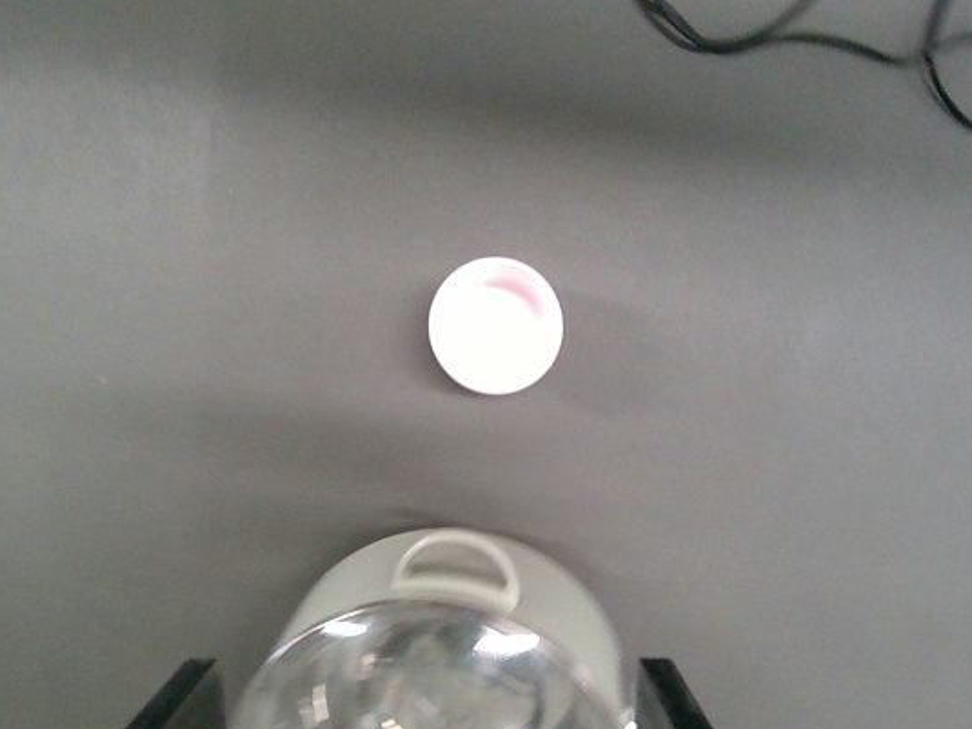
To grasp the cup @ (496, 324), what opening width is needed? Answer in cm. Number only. 9.0
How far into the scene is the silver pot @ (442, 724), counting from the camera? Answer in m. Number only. 0.526
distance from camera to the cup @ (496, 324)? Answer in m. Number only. 0.476
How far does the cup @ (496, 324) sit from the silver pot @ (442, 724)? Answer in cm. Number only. 29.8
